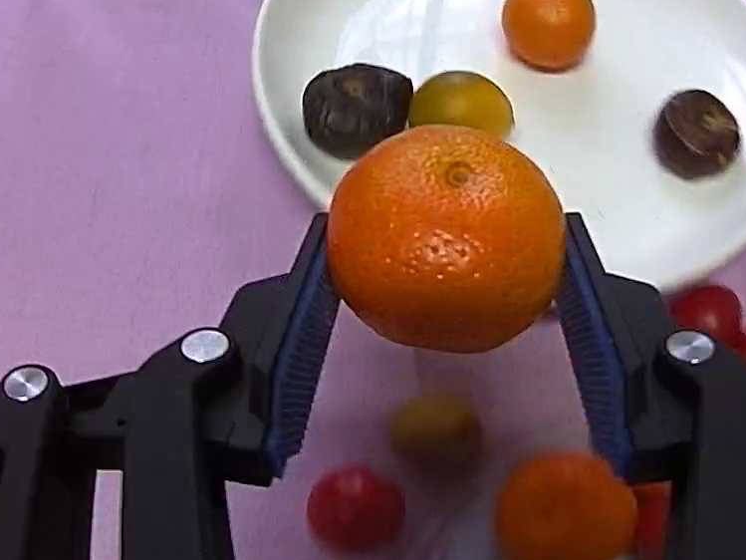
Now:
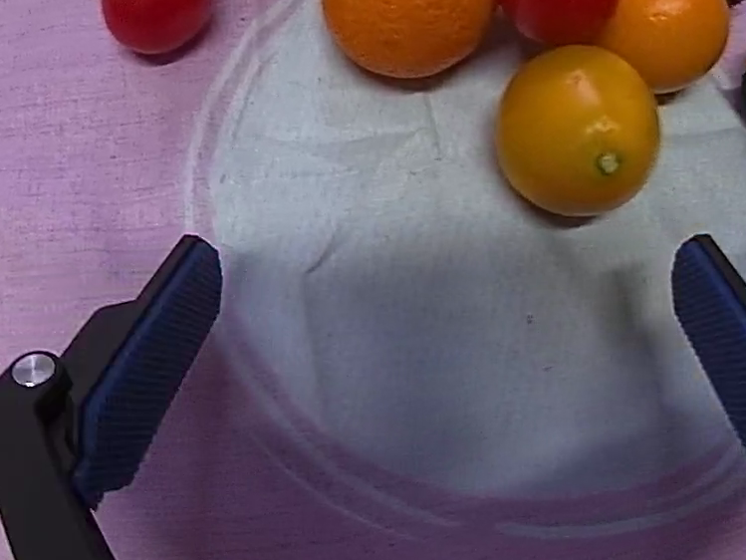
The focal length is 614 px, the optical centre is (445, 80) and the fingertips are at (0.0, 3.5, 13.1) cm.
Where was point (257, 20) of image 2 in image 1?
[436, 518]
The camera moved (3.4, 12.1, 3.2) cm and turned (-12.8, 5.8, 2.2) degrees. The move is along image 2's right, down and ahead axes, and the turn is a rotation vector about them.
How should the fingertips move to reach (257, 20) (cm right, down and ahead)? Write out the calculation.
Same point in image 1: (436, 518)
Lens distortion: too large to triangulate
Depth: about 15.9 cm
Right of the camera: about -5.1 cm
Down from the camera: about -1.6 cm
Offset = (right, down, depth) - fingertips = (-5.1, -1.6, 15.9) - (0.0, 3.5, 13.1) = (-5.1, -5.1, 2.8) cm
Between the fingers? no
